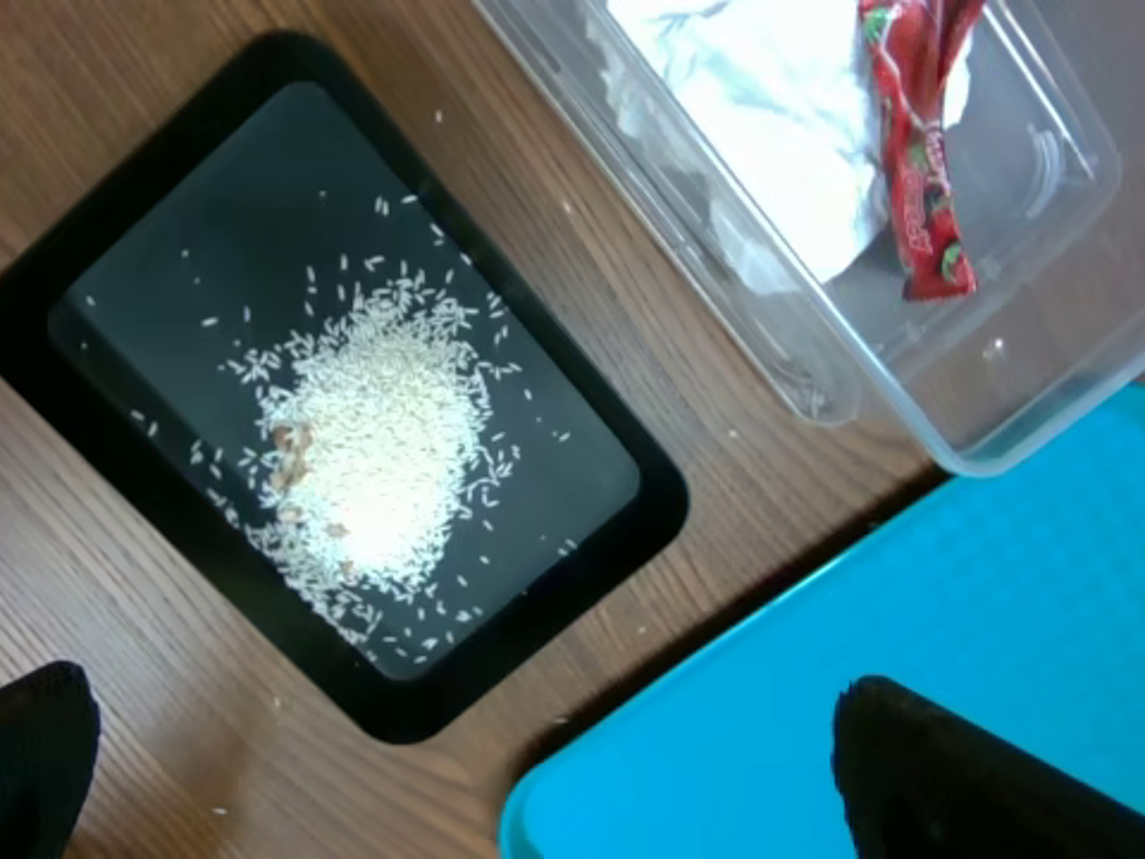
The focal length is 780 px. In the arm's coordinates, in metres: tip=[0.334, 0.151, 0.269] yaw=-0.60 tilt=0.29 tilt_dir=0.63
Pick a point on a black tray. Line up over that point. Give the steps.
Black tray: at (194, 242)
Going straight down, the gripper lands at: (414, 395)
Gap right in the image ≈ -0.098 m
Gap up in the image ≈ 0.070 m
Image right, in the arm's axes = (cos(yaw), sin(yaw)) = (cos(-0.60), sin(-0.60)) = (0.825, -0.565)
Image up, in the arm's axes = (-sin(yaw), cos(yaw)) = (0.565, 0.825)
Move = gap right · image right + gap up · image up = -0.098 · (0.825, -0.565) + 0.070 · (0.565, 0.825) = (-0.041, 0.113) m
Goal = tip + move = (0.334, 0.151) + (-0.041, 0.113) = (0.293, 0.264) m
Distance to move = √((-0.041)² + 0.113²) = 0.120 m
Already lined up (within 0.02 m)? 0.120 ≥ 0.02, so no
